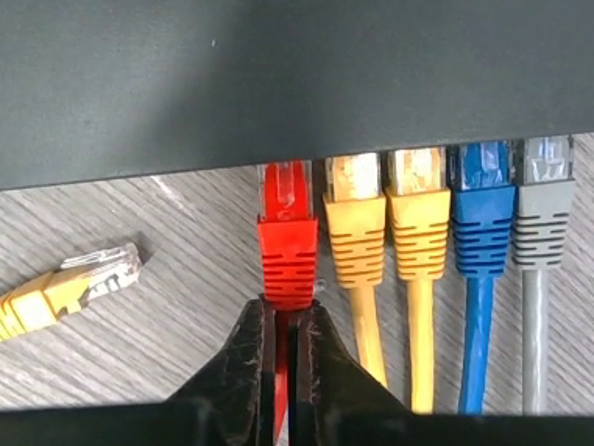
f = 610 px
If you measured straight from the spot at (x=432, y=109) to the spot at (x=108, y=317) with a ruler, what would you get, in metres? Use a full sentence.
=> The segment joining the spot at (x=432, y=109) and the spot at (x=108, y=317) has a length of 0.097 meters.
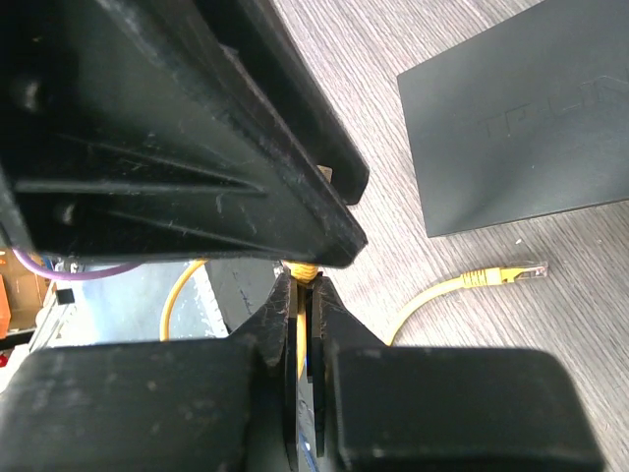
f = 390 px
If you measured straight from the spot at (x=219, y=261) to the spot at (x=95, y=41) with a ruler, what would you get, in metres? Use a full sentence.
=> The segment joining the spot at (x=219, y=261) and the spot at (x=95, y=41) has a length of 0.338 meters.
